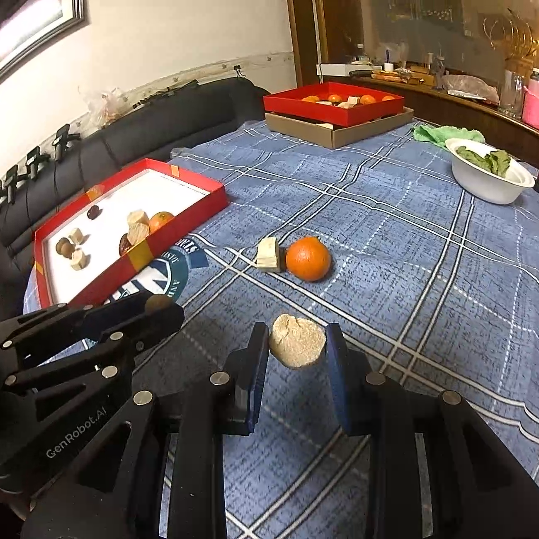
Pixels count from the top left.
Operator: To pick up the orange near <309, 257>, how wide is it across?
a) 3.5 centimetres b) 0.8 centimetres c) 1.3 centimetres d) 2.1 centimetres
Robot: a)
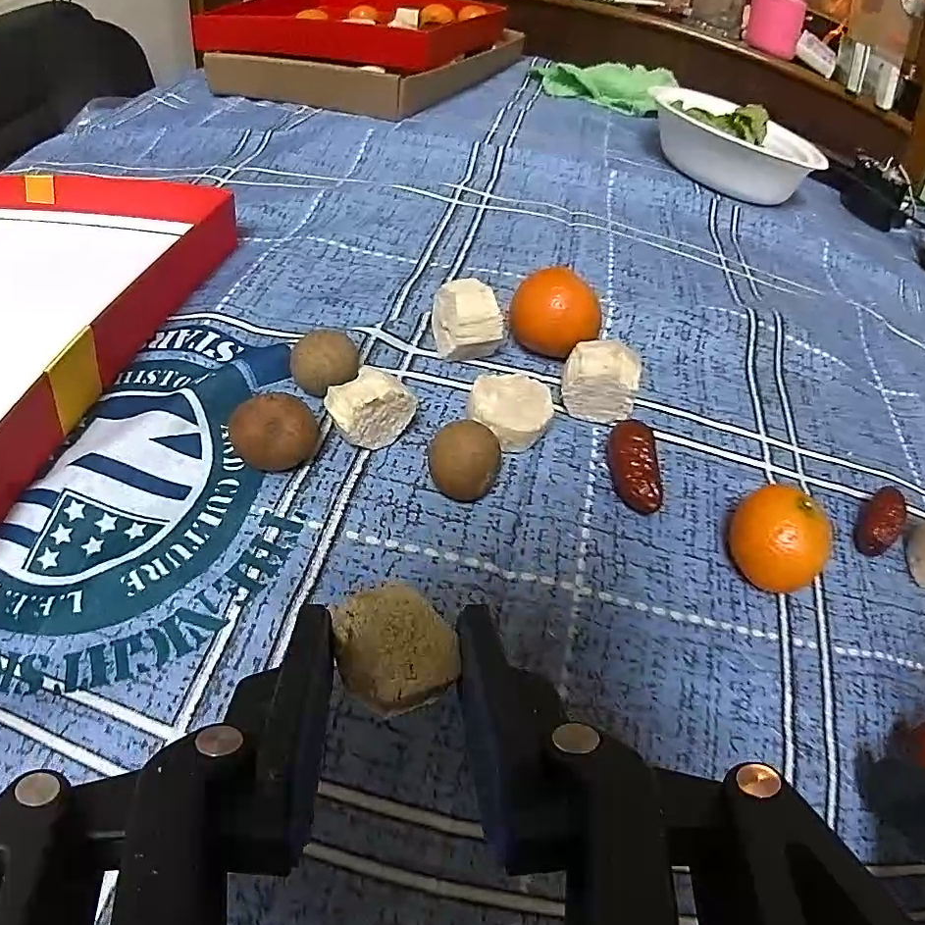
Operator: To pick up the round brown fruit near <462, 454>, how wide is it across? Measure in centimetres.
Robot: 2.1 centimetres
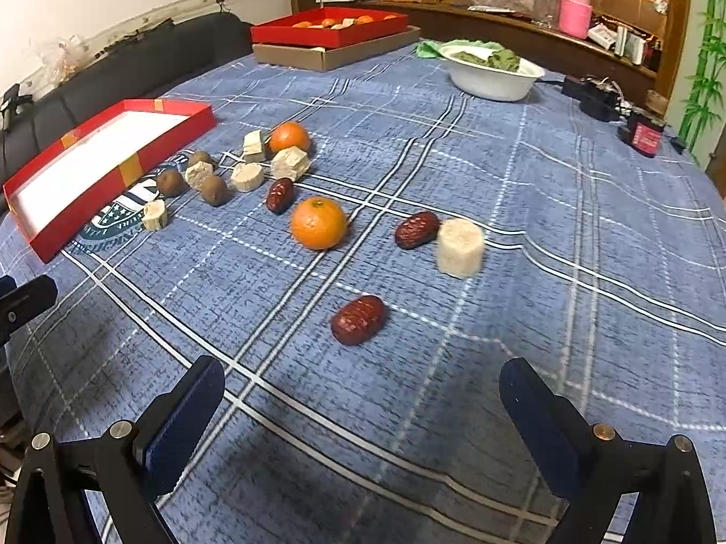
Operator: To pick up the wrinkled dark red date near <358, 319>, how wide is it across?
a) 1.9 centimetres b) 3.9 centimetres
Robot: a)
